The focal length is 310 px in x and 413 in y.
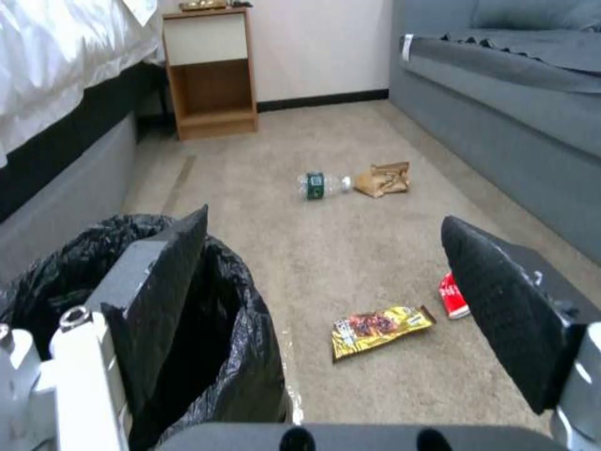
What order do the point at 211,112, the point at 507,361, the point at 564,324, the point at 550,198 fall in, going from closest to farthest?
1. the point at 564,324
2. the point at 507,361
3. the point at 550,198
4. the point at 211,112

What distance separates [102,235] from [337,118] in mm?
1465

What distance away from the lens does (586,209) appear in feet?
2.296

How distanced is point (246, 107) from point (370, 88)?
2.516 feet

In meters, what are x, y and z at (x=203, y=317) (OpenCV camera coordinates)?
(-0.110, 0.079, 0.346)

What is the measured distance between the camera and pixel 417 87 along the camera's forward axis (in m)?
1.468

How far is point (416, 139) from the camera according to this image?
54.20 inches

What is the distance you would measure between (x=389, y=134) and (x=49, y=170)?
1.262m

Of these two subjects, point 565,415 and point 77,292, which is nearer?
point 565,415

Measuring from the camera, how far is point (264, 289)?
0.703 metres

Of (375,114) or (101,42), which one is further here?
(375,114)

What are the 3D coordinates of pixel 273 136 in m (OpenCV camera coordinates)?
(-0.130, -0.322, 1.499)

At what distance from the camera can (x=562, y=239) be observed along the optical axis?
775mm

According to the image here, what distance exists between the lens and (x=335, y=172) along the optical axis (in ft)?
3.780

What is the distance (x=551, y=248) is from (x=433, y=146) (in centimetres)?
60.7

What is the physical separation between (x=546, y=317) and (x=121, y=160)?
1224mm

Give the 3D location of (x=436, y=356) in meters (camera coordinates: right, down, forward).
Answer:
(0.245, 0.178, 0.552)

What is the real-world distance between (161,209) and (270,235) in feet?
1.343

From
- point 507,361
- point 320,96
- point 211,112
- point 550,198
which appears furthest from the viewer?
point 320,96

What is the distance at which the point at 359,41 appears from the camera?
1.784 m

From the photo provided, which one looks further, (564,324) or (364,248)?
(364,248)

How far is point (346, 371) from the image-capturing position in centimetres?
54.0

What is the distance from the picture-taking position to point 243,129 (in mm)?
1568
